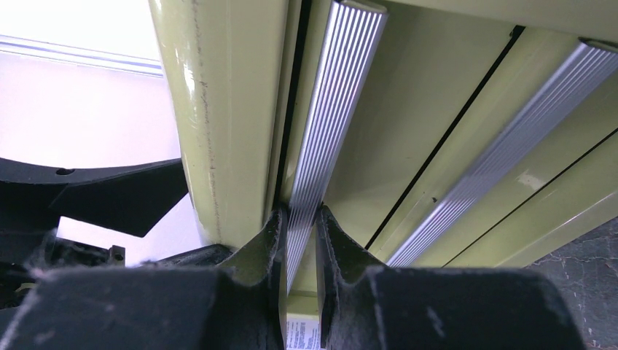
(1) Out of the spot at [260, 35] and the spot at [469, 152], which is closer in?
Solution: The spot at [260, 35], by the look of it.
(2) Depth-wise, which is further back, the spot at [486, 17] or the spot at [385, 75]?
Solution: It's the spot at [385, 75].
(3) Tell me if the spot at [571, 297] is farther away than the spot at [598, 90].
Solution: yes
(4) Tell me if the spot at [581, 76] is nearer to the camera than 0.2 m.
Solution: yes
